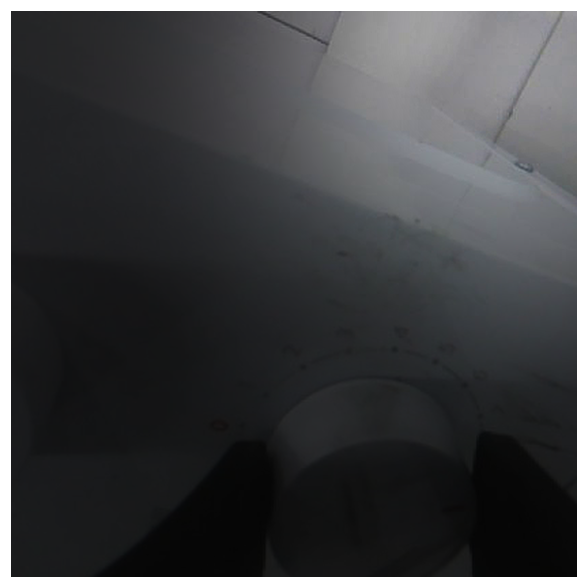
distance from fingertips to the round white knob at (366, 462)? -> 1.2 centimetres
